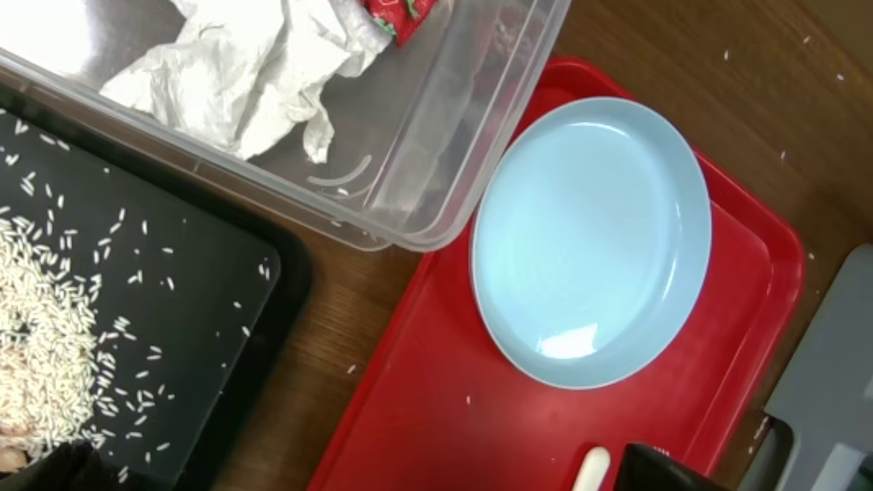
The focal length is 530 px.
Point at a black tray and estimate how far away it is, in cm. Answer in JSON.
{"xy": [237, 266], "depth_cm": 28.9}
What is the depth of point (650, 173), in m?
0.36
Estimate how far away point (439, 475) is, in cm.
34.6
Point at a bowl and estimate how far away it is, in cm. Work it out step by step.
Position in the image: (593, 227)
Edge pixels: (527, 373), (657, 113)
Apparent span = √((657 - 527)² + (373 - 113)²) = 291 px
Physical span ≈ 18.6 cm
Depth = focal length · physical span / apparent span = 530 · 18.6 / 291 = 33.9 cm
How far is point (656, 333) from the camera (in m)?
0.37
